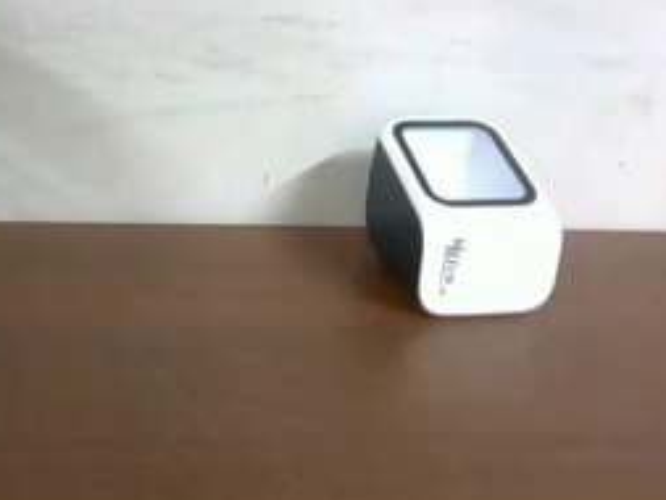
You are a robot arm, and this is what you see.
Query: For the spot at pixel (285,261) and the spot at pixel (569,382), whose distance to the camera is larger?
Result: the spot at pixel (285,261)
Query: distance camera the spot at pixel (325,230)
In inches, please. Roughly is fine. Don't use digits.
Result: twenty-six inches
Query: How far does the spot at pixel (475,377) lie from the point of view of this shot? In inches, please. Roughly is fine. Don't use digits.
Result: nineteen inches
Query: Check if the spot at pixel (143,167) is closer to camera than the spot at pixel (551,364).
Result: nope
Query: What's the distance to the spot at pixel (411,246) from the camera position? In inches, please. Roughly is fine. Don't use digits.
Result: twenty-one inches
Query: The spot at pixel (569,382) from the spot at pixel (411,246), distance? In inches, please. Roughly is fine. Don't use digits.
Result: five inches
